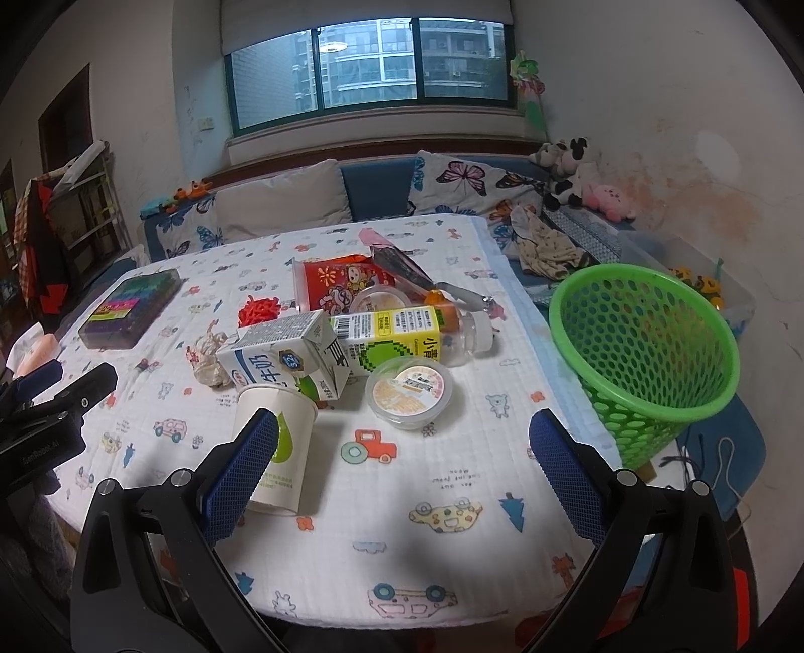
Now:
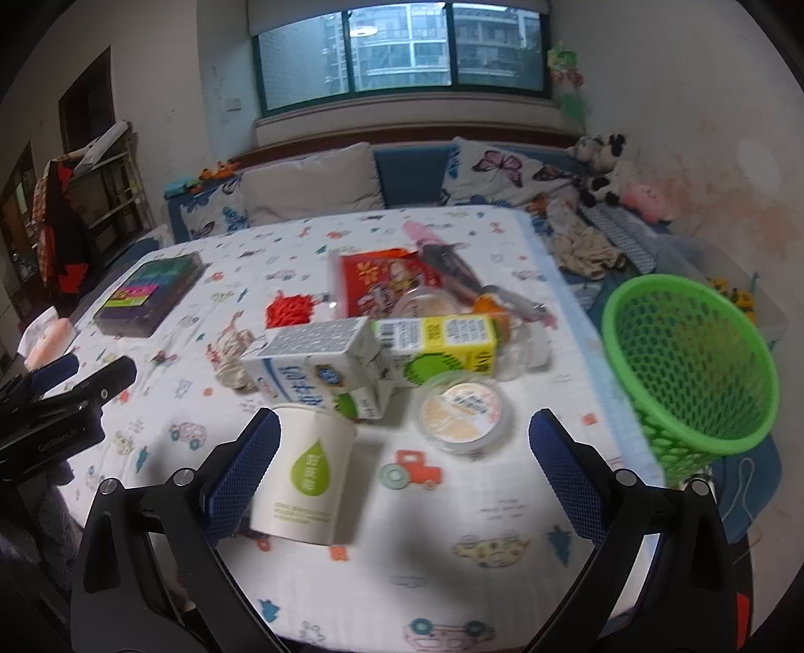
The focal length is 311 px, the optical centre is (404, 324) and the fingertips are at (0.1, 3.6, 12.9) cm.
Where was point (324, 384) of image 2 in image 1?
[287, 369]
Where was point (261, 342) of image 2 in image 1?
[233, 339]
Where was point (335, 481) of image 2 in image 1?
[297, 451]
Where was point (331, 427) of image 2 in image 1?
[292, 403]
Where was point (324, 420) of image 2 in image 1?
[285, 396]
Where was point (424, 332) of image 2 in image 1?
[375, 323]
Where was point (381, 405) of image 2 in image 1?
[337, 387]
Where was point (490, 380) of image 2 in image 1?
[437, 363]
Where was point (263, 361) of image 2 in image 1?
[235, 353]
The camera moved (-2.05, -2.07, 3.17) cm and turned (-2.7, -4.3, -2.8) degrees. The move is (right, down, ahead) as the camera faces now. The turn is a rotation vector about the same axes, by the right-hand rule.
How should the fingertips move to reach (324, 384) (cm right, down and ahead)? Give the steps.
In image 1: (287, 369)
Lens distortion: small
With the camera's turn undone = (287, 369) rotated by (2.7, 4.3, 2.8) degrees = (312, 348)
Shift in y = 348 - 384 = -36 px
Pixels from centre = 348 - 324 = 24 px
Depth = (focal length * move down - pixels from centre * move ahead) / shift = (311 * (-2.07) - 24 * 3.17) / (-36) = (-643.77 - 76.08) / (-36) = -719.85 / (-36) = 20.0 cm
Right of the camera ≈ -5.3 cm
Down from the camera ≈ 4.0 cm
From the fingertips = (right, down, depth) - fingertips = (-5.3, 4.0, 20.0) - (0.1, 3.6, 12.9) = (-5.4, 0.4, 7.1) cm
Between the fingers? no
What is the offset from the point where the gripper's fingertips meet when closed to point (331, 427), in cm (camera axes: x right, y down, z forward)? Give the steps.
In image 1: (292, 403)
Lens distortion: small
With the camera's turn undone = (292, 403) rotated by (2.7, 4.3, 2.8) degrees = (315, 381)
Shift in y = 381 - 427 = -46 px
Pixels from centre = 381 - 324 = 57 px
Depth = (focal length * move down - pixels from centre * move ahead) / shift = (311 * (-2.07) - 57 * 3.17) / (-46) = (-643.77 - 180.69) / (-46) = -824.46 / (-46) = 17.9 cm
Right of the camera ≈ -4.4 cm
Down from the camera ≈ 6.3 cm
From the fingertips = (right, down, depth) - fingertips = (-4.4, 6.3, 17.9) - (0.1, 3.6, 12.9) = (-4.5, 2.7, 5.0) cm
Between the fingers? no
